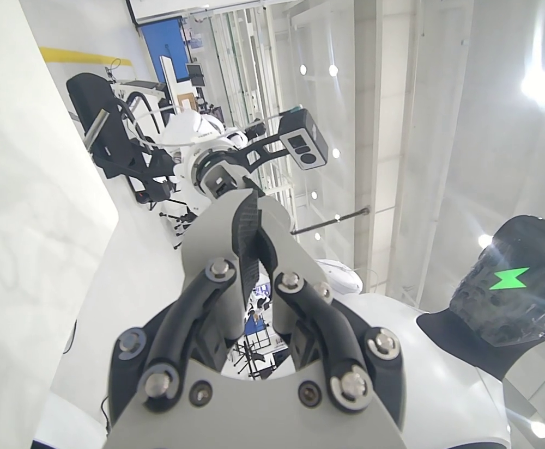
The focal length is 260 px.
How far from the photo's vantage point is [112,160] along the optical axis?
1.15m

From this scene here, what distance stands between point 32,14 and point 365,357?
102.59 inches

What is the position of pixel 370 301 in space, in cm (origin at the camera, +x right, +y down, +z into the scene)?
(18.2, 14.4, 50.3)

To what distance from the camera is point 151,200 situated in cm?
268.4

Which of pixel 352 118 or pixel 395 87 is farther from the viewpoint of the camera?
pixel 352 118

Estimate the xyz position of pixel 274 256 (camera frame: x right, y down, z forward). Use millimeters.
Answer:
(1, 12, 103)

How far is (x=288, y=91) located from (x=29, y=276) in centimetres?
618.4

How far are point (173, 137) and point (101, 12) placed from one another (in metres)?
3.97

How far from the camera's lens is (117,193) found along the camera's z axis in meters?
2.35

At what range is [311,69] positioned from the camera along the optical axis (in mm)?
5192

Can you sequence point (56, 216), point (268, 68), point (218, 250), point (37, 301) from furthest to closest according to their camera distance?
point (268, 68), point (56, 216), point (37, 301), point (218, 250)

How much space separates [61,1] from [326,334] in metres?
3.21

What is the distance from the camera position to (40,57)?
1.517ft

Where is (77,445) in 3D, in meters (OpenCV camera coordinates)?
(-0.474, 0.543, 0.591)

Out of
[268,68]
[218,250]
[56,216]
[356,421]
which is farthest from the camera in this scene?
[268,68]

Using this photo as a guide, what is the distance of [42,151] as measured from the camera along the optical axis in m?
0.42

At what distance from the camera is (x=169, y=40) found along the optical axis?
4262mm

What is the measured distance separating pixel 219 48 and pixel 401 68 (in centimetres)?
355.8

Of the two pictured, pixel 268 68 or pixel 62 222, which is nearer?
pixel 62 222

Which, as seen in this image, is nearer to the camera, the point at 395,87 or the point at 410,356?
the point at 410,356

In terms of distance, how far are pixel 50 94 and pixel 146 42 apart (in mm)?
5095

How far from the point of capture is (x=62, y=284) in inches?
15.42

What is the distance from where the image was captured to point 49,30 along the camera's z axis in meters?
1.64
